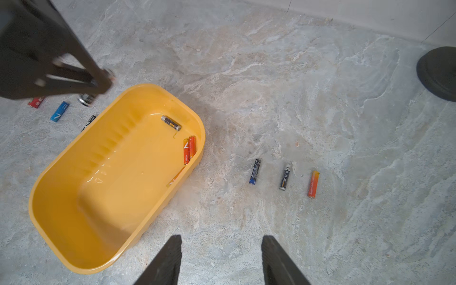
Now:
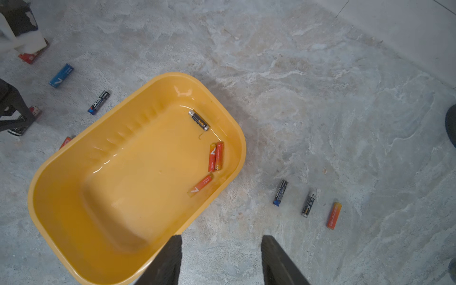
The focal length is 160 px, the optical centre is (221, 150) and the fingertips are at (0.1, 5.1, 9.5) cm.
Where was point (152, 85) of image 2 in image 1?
[123, 98]
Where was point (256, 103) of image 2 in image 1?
[222, 98]
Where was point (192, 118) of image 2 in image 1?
[165, 122]
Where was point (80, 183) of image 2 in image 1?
[77, 193]
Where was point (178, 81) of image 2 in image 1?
[144, 91]
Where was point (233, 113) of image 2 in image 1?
[201, 110]
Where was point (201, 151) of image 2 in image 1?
[177, 147]
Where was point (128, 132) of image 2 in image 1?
[112, 143]
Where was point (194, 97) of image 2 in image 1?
[163, 103]
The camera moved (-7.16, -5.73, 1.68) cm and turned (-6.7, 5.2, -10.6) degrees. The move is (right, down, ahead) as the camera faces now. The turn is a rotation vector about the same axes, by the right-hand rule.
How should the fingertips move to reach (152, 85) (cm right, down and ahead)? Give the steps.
Match in image 1: (123, 98)
Lens distortion: small
With the camera's turn undone = (123, 98) rotated by (6.7, -5.2, 10.6) degrees = (110, 51)
Parallax in x = 110 - 152 = -42 px
Pixels from centre = 110 - 221 = -111 px
Depth = (focal length · move right - pixels from centre · move ahead) / parallax = (160 · (-7.16) - (-111) · 1.68) / (-42) = (-1145.6 - (-186.48)) / (-42) = -959.12 / (-42) = 22.8 cm
Right of the camera ≈ -9.8 cm
Down from the camera ≈ -8.6 cm
Offset = (right, down, depth) - fingertips = (-9.8, -8.6, 22.8) - (0.1, 5.1, 9.5) = (-9.9, -13.7, 13.3) cm
If I closed now, would that point be between the fingertips? no
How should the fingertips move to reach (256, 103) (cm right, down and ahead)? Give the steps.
Match in image 1: (222, 98)
Lens distortion: small
With the camera's turn undone = (222, 98) rotated by (6.7, -5.2, 10.6) degrees = (219, 76)
Parallax in x = 219 - 256 = -37 px
Pixels from centre = 219 - 221 = -2 px
Depth = (focal length · move right - pixels from centre · move ahead) / parallax = (160 · (-7.16) - (-2) · 1.68) / (-37) = (-1145.6 - (-3.36)) / (-37) = -1142.24 / (-37) = 30.9 cm
Right of the camera ≈ 6.9 cm
Down from the camera ≈ -8.4 cm
Offset = (right, down, depth) - fingertips = (6.9, -8.4, 30.9) - (0.1, 5.1, 9.5) = (6.8, -13.5, 21.4) cm
If I closed now, would that point be between the fingertips? no
